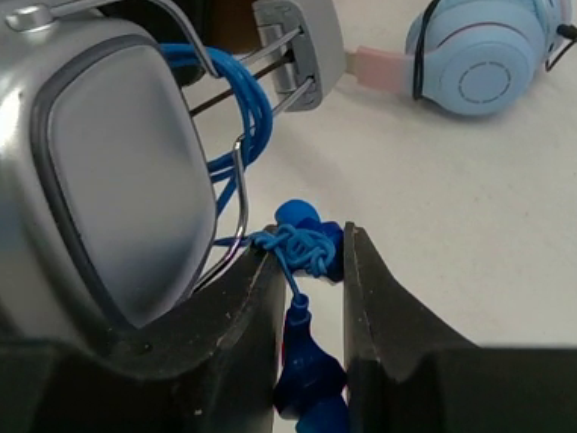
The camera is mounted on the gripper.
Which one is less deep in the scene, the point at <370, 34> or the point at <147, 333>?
The point at <147, 333>
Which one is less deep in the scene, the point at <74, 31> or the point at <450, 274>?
The point at <74, 31>
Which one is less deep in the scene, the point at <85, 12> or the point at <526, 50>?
The point at <85, 12>
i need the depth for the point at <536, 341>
30.5 cm
